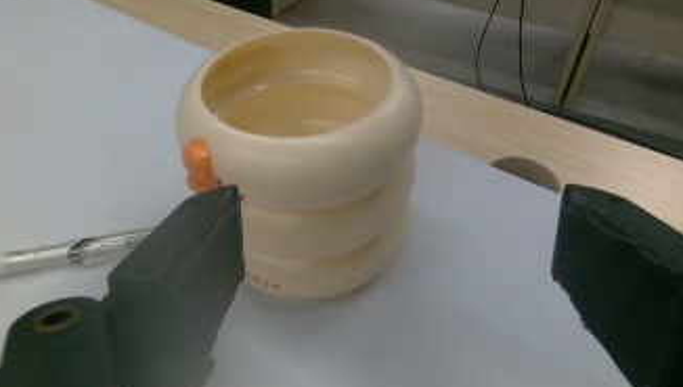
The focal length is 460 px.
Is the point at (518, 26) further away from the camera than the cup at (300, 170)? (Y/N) Y
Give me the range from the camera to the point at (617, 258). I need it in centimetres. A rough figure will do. The point at (617, 258) sits about 8 cm away.
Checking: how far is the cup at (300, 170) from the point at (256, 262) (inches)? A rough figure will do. My estimate is 2 in.
